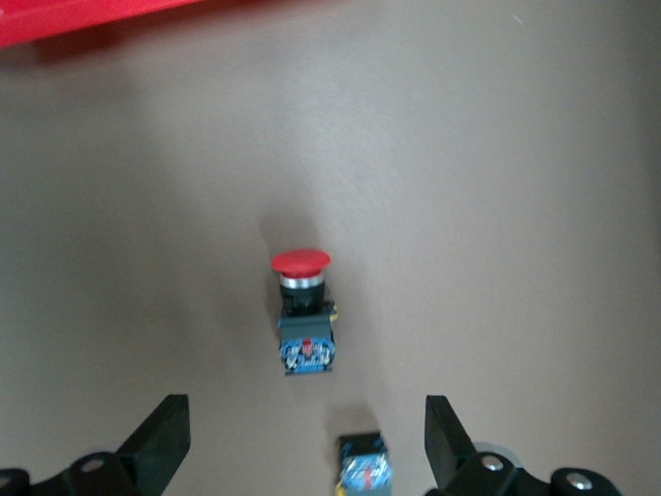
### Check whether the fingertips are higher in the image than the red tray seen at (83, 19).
No.

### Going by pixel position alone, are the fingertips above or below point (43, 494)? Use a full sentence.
In the photo, the fingertips are above point (43, 494).

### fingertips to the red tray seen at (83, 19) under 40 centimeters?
yes

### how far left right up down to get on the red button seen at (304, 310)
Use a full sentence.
Aligning the claw with the red button seen at (304, 310) in the gripper frame takes 0.9 centimeters left and 1.7 centimeters up.

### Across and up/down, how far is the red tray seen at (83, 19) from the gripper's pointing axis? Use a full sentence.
The in-plane displacement from the gripper axis to the red tray seen at (83, 19) amounts to 12.6 centimeters left and 18.4 centimeters up.

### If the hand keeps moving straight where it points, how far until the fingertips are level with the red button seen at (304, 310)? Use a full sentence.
Ignoring sideways offset, the red button seen at (304, 310) is ahead of the fingertips along the gripper's axis by 9.4 centimeters.

